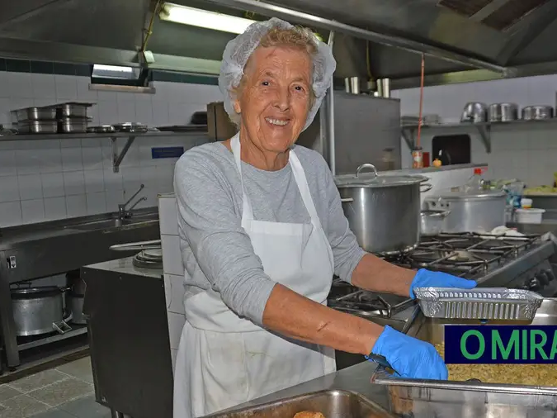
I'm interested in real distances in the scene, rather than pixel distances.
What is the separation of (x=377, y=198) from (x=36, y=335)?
342 centimetres

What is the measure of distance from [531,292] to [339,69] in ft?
10.2

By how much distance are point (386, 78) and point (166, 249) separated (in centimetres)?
294

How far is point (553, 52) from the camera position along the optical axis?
463cm

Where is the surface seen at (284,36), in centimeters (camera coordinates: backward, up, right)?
(-157, 48, 2)

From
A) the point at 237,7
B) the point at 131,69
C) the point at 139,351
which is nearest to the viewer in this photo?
the point at 237,7

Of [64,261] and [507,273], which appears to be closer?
[507,273]

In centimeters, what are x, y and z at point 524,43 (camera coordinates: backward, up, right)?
(-457, 136, 203)

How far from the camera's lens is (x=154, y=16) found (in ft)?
11.3

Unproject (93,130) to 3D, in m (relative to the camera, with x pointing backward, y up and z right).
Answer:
(-4.84, 0.68, -1.59)

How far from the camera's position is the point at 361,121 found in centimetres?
382

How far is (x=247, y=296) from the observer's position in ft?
4.21

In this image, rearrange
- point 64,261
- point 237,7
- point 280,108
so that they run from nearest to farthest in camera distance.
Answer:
1. point 280,108
2. point 237,7
3. point 64,261

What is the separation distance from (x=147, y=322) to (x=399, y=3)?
2.04 metres

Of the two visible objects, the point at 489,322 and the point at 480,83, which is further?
the point at 480,83

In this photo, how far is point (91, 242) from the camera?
4.57 m

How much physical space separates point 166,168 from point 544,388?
17.9ft

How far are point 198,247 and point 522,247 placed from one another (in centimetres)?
210

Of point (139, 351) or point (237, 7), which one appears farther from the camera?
point (139, 351)

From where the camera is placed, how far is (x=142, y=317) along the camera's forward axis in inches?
103

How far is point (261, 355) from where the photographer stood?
1.70 metres

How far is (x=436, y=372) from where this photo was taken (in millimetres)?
1120

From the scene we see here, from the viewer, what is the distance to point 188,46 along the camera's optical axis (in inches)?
153
